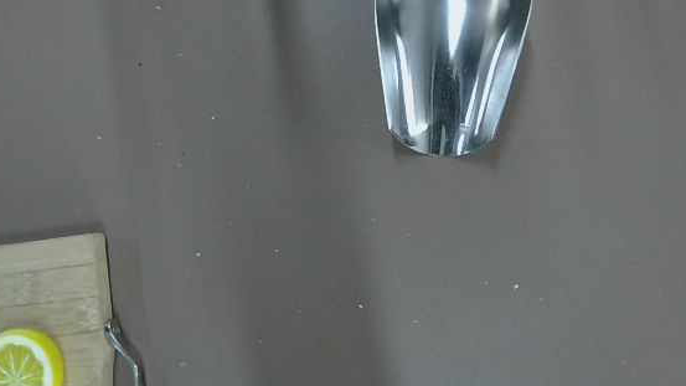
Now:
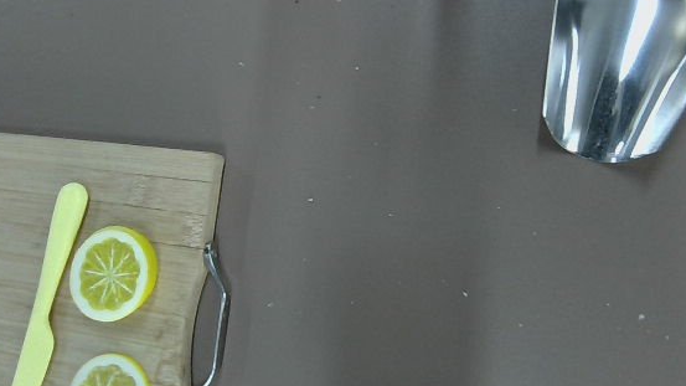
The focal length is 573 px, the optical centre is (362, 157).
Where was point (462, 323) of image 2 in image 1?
[364, 333]
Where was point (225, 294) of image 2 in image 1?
[136, 366]
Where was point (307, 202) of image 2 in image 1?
[195, 257]
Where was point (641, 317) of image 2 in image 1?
[516, 286]
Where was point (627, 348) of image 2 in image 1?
[511, 317]
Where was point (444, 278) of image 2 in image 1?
[339, 296]
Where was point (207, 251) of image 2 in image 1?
[108, 330]
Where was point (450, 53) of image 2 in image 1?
[298, 84]
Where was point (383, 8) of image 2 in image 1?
[225, 53]
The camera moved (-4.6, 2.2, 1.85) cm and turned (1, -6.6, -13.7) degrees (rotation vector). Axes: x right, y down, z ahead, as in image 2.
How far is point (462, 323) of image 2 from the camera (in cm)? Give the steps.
Match in image 1: (364, 333)
Lens distortion: small
Corrected for the turn = (364, 333) rotated by (-1, 6.6, 13.7) degrees = (386, 348)
Shift in x = 386 - 462 = -76 px
Pixels from centre = 386 - 362 = 24 px
Depth = (focal length × move right - pixels from centre × move ahead) / shift = (573 × (-4.6) - 24 × 1.85) / (-76) = (-2635.8 - 44.4) / (-76) = -2680.2 / (-76) = 35.3 cm
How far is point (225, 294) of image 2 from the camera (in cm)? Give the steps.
Match in image 1: (136, 366)
Lens distortion: small
Corrected for the turn = (136, 366) rotated by (-1, 6.6, 13.7) degrees = (166, 318)
Shift in x = 166 - 225 = -59 px
Pixels from centre = 166 - 362 = -196 px
Depth = (focal length × move right - pixels from centre × move ahead) / shift = (573 × (-4.6) - (-196) × 1.85) / (-59) = (-2635.8 - (-362.6)) / (-59) = -2273.2 / (-59) = 38.5 cm
